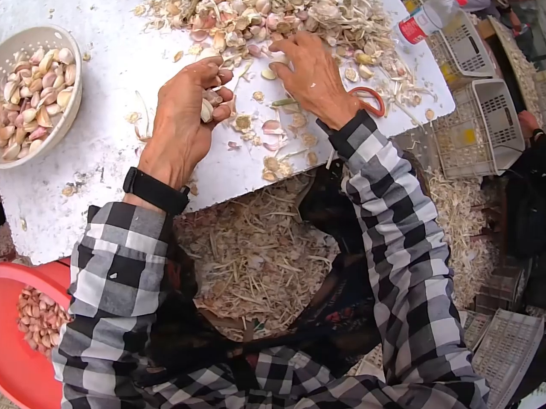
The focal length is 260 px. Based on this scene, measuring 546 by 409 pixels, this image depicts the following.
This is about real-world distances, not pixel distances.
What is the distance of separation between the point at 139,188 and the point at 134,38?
0.899ft

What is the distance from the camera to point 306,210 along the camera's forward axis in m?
0.653

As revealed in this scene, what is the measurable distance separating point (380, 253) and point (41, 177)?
465mm

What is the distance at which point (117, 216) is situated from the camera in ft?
0.631

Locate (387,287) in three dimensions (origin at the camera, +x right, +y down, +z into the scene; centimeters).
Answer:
(14.2, 10.0, 28.7)

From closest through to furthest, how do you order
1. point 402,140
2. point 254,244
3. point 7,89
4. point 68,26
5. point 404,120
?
point 7,89
point 68,26
point 404,120
point 254,244
point 402,140

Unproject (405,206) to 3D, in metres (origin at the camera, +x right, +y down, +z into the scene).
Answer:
(0.151, 0.004, 0.271)

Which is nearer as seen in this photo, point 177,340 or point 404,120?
point 177,340

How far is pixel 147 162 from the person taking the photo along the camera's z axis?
0.658ft

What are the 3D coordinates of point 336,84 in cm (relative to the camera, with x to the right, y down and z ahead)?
(8.3, -14.3, 29.1)

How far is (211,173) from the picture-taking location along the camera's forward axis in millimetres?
345

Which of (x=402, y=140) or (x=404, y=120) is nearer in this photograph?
(x=404, y=120)

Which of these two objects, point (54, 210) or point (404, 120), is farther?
point (404, 120)

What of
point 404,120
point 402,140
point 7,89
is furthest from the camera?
point 402,140

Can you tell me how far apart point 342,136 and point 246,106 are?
0.152m

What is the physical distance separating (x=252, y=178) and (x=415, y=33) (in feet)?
1.544

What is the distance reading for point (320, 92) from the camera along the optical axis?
0.945 ft

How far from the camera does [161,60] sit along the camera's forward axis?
1.030ft

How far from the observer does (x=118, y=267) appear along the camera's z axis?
0.585 feet

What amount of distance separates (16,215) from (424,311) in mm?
522

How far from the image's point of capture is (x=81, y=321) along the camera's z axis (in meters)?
0.159

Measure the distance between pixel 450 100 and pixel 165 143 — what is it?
67.8 centimetres

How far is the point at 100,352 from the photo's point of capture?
6.10 inches
